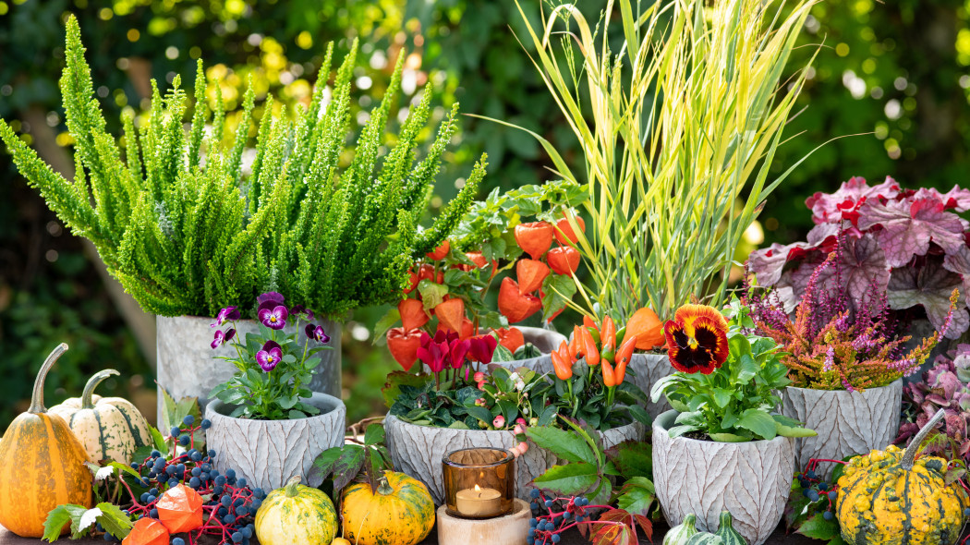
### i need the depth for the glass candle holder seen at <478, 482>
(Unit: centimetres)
99.7 cm.

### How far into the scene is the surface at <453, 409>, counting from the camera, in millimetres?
1088 mm.

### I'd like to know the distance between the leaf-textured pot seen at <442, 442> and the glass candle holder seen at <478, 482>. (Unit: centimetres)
7.4 cm.

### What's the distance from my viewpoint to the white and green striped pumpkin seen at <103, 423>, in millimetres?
1105 mm.

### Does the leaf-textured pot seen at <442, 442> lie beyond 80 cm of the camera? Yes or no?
Yes.

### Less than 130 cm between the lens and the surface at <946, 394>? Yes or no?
Yes.

